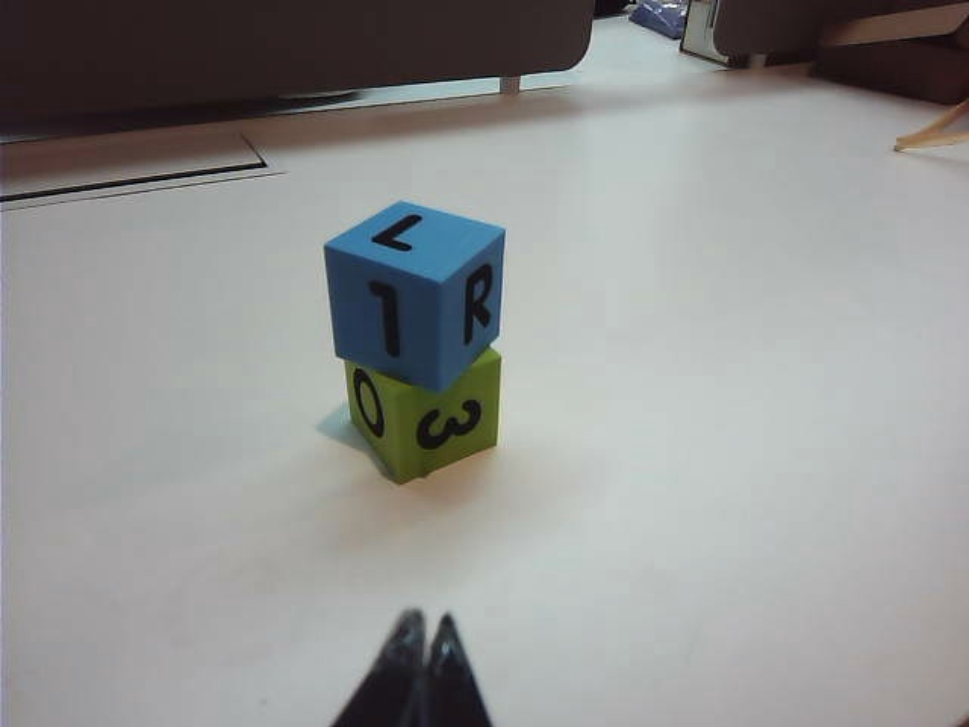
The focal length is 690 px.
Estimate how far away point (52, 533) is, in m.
0.262
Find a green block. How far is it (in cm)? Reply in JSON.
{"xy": [421, 430], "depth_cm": 28.2}
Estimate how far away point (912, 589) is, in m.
0.259
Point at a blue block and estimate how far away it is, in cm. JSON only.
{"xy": [415, 273], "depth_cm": 23.8}
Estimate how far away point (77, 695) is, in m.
0.212
